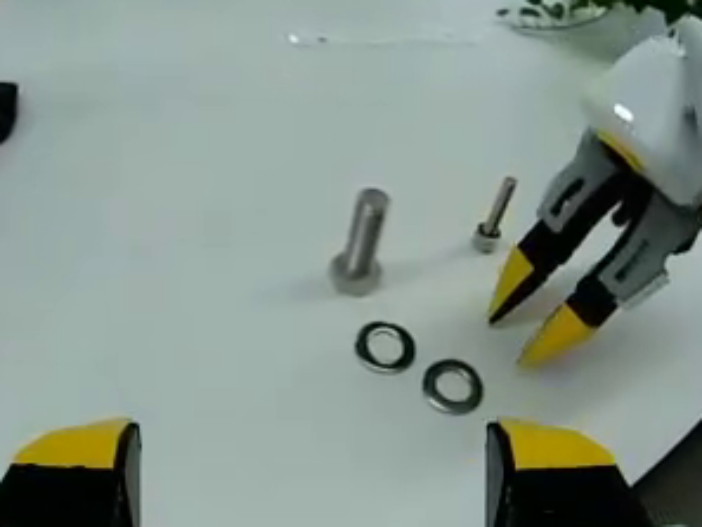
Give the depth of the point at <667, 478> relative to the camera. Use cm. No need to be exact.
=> Around 27 cm.
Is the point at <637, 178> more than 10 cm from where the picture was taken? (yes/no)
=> Yes
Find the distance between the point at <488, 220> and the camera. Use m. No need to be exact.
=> 0.37 m or so.
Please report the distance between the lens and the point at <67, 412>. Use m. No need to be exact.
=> Somewhere near 0.22 m.
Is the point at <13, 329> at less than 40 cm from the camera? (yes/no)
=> Yes
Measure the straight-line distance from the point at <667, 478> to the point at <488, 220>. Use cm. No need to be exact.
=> They're about 24 cm apart.
